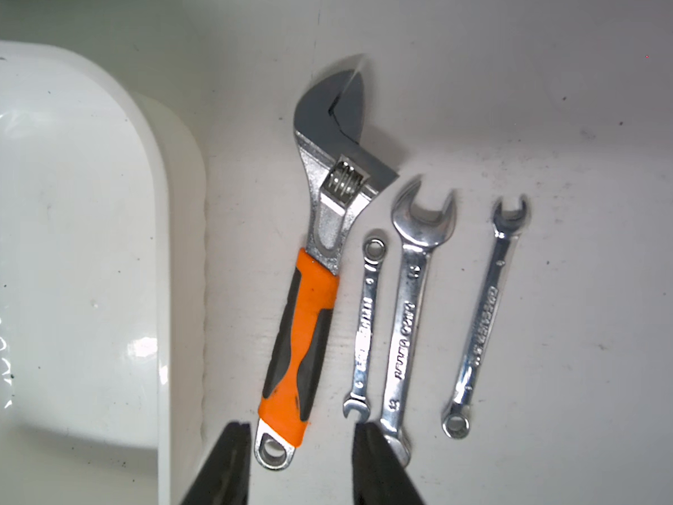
How much do the fingers need to go left or right to get in line with the smallest wrench at pixel (356, 402)? Give it in centimeters. Answer: 3.4 right
In this image, is the adjustable wrench at pixel (349, 176) less than 4.8 cm from the tips of the fingers? (Y/N) Answer: N
Determine whether the medium combination wrench at pixel (510, 221) is positioned to the right of the gripper in the frame. (Y/N) Answer: Y
gripper pushed 5.4 cm where it points... still short of the smallest wrench at pixel (356, 402)? (Y/N) Answer: Y
How far does the hand need to go straight ahead to be even with the medium combination wrench at pixel (510, 221)? Give it in centimeters. Leave out the unit. Answer: 9.8
